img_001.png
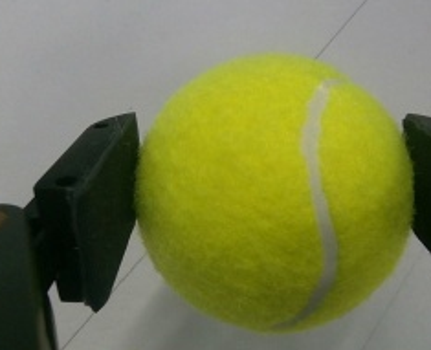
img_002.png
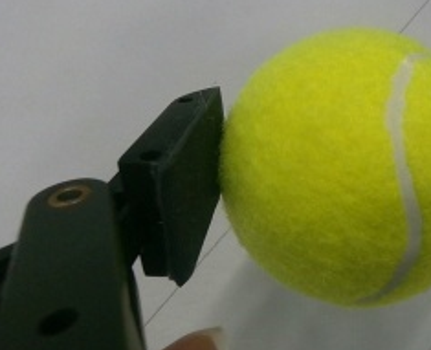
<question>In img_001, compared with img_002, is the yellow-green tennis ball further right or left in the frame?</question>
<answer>Left</answer>
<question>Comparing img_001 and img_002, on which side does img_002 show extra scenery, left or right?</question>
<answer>Left</answer>
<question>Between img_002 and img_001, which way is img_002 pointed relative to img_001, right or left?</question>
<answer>Left</answer>
